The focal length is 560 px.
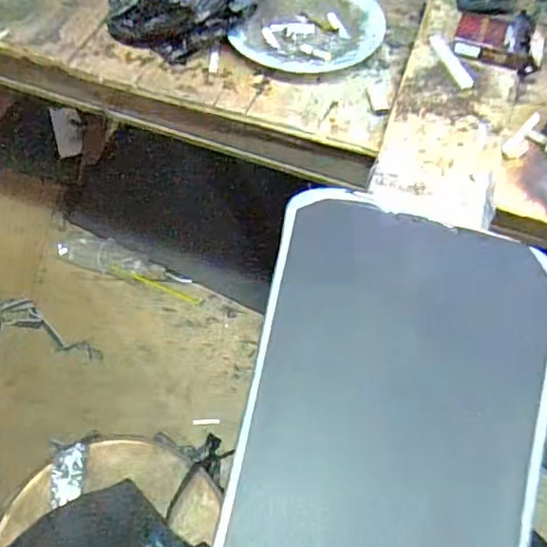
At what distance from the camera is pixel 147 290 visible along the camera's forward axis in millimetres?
1407

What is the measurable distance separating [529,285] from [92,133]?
1348 millimetres

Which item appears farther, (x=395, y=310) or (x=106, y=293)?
(x=106, y=293)

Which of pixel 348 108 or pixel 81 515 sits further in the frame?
pixel 81 515

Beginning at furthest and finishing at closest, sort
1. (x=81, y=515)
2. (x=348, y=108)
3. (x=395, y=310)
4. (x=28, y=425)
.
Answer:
1. (x=28, y=425)
2. (x=81, y=515)
3. (x=348, y=108)
4. (x=395, y=310)

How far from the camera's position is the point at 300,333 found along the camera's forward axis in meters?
0.47

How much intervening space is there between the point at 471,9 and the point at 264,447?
23.32 inches

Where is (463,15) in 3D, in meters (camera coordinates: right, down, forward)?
(0.230, -0.311, 0.684)

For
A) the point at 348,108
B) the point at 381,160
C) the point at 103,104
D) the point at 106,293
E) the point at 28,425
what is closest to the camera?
the point at 381,160

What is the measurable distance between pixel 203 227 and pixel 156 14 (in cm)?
81.5

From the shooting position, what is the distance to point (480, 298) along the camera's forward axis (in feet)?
1.58

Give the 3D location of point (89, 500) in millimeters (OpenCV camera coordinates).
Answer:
(-266, 330, 807)

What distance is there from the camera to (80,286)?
4.589 ft

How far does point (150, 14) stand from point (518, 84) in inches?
17.56

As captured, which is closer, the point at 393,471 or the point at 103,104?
the point at 393,471

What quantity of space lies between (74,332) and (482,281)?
1102mm

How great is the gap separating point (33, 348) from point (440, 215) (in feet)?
3.57

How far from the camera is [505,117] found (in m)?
0.63

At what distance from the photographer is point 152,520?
78.5 centimetres

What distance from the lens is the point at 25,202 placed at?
151.5cm

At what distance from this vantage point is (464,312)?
476 millimetres

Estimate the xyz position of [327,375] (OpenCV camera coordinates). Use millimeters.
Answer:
(43, 81, 448)

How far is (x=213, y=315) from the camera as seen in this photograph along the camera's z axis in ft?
4.49
